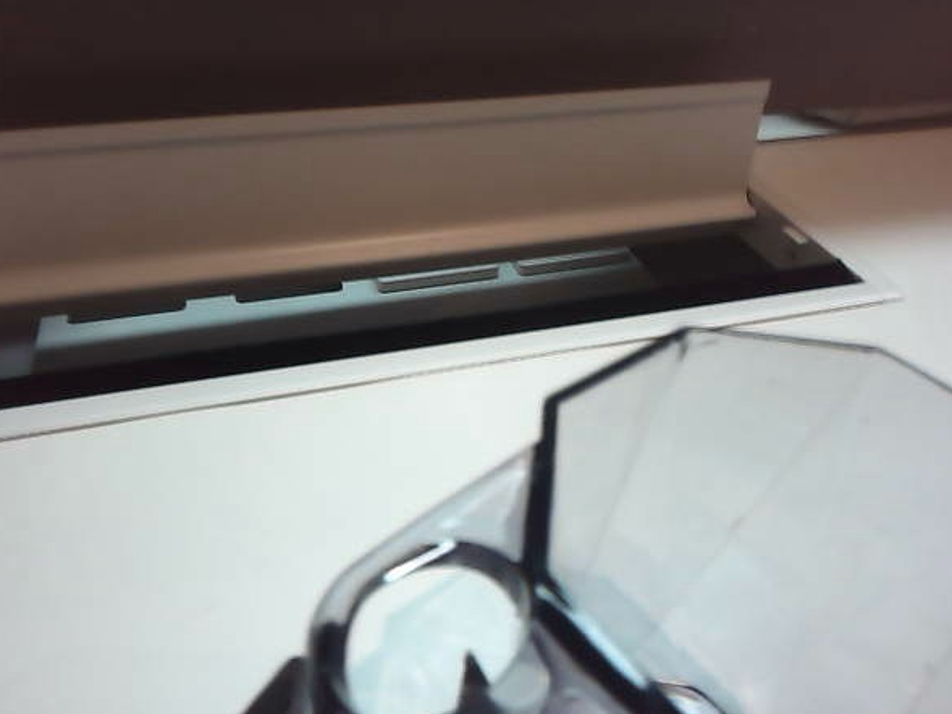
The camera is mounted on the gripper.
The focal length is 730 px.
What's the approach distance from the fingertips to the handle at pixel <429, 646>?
Estimated 6.8 centimeters.
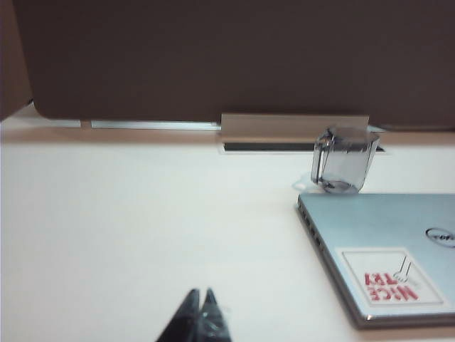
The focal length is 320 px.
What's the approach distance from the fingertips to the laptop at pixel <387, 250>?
Estimated 23.5 centimeters.
